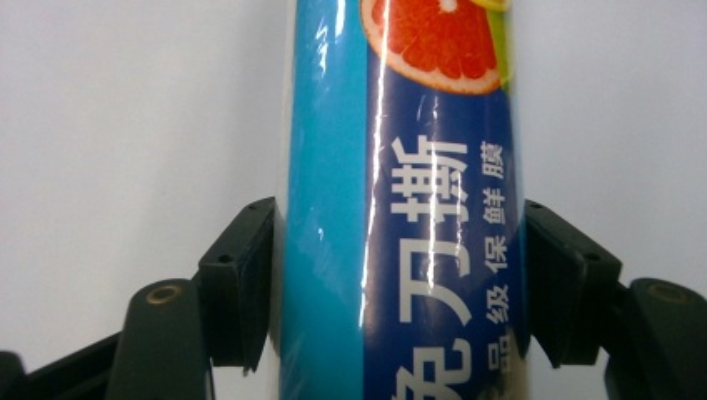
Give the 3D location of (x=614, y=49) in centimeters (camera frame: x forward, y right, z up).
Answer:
(16.5, 12.1, 6.9)

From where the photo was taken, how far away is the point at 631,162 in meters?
0.157

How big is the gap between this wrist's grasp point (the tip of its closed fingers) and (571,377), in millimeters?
106

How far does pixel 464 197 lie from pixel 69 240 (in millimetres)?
239

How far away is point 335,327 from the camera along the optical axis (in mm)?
63

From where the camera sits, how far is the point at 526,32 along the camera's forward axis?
175 mm

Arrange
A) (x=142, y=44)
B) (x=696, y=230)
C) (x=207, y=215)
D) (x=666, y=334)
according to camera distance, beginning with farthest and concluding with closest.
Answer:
(x=142, y=44) → (x=207, y=215) → (x=696, y=230) → (x=666, y=334)

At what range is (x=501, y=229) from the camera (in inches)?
2.70

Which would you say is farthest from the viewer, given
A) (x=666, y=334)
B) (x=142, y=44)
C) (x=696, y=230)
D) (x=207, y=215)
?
(x=142, y=44)

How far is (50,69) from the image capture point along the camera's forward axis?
0.236m

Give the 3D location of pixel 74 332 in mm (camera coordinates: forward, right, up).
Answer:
(201, -156, -75)

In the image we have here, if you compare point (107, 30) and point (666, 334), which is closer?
point (666, 334)

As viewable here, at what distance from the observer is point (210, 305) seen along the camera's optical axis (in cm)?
7.0

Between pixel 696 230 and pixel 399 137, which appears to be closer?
pixel 399 137

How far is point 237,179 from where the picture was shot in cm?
19.5

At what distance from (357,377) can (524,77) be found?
16.4 cm

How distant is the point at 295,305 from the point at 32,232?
0.775ft

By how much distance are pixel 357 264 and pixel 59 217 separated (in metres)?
0.233

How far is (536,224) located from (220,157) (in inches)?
6.53

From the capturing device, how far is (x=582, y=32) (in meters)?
0.169

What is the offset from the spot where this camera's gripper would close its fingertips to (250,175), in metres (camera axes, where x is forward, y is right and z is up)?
(0.081, -0.065, 0.019)

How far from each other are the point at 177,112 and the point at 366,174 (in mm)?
183

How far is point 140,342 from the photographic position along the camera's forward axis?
0.056 meters

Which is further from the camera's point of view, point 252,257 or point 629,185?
point 629,185

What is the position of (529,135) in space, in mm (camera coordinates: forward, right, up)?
(168, 83, 30)

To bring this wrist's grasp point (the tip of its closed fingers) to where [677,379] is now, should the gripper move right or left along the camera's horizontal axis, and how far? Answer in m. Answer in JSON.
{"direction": "right", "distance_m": 0.033}

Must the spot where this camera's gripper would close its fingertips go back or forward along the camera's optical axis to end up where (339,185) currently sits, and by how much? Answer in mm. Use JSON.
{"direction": "back", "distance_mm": 45}
